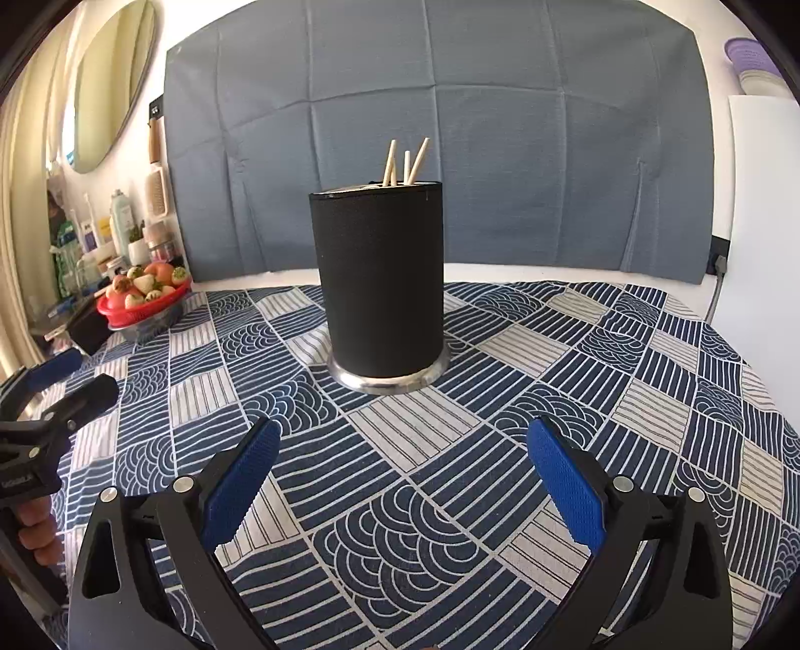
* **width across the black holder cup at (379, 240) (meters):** 0.095
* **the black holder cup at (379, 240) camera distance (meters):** 0.198
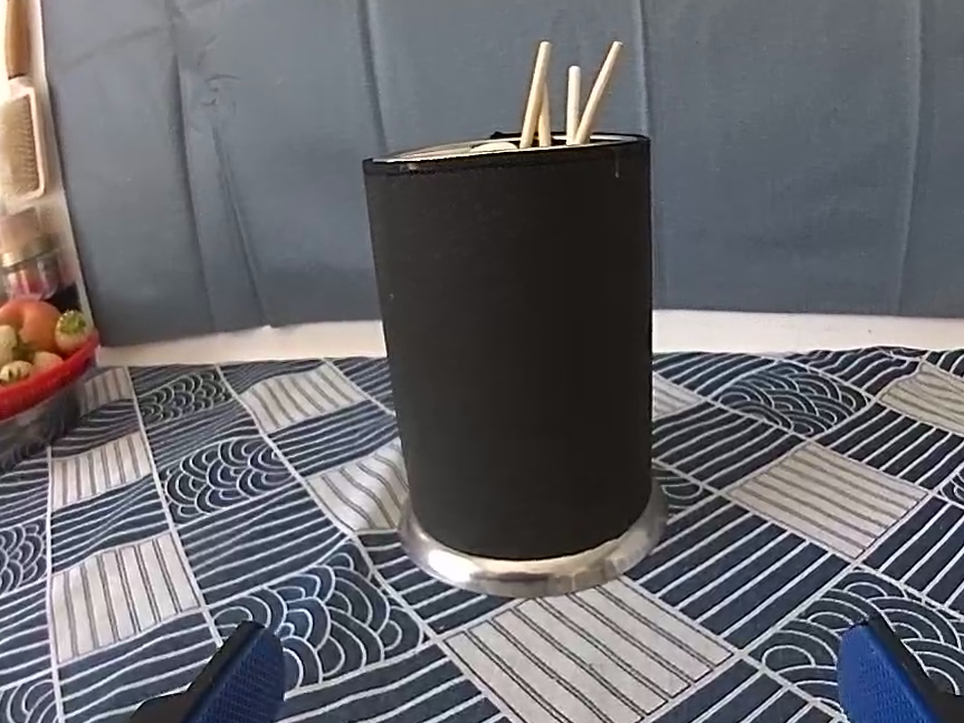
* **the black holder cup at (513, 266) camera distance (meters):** 0.210
